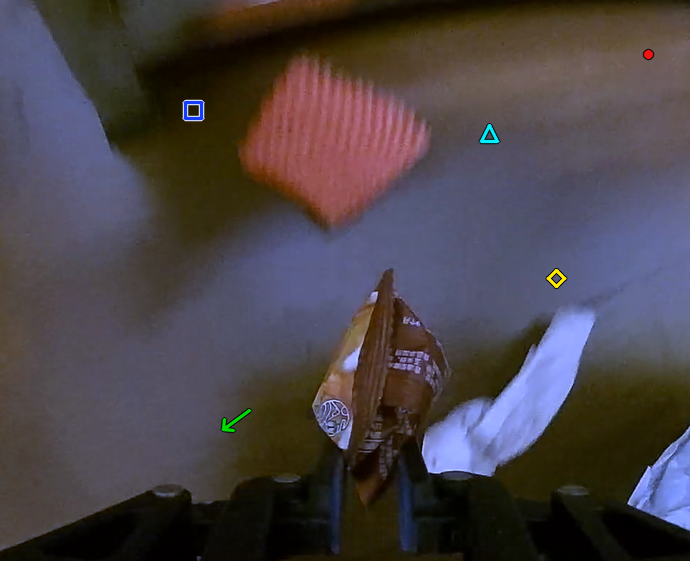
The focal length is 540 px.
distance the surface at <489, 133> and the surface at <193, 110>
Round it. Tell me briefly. Best guess: 21 cm.
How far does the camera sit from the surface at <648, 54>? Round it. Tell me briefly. Roughly 41 cm from the viewpoint.
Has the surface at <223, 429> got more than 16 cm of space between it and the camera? yes
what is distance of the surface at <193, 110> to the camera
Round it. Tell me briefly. Somewhere near 35 cm.
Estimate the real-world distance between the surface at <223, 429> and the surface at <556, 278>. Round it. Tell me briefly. Around 25 cm.
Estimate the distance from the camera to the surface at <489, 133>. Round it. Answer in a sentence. The camera is 37 cm from the surface at <489, 133>.
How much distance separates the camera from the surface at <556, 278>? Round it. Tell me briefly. Looks like 36 cm.
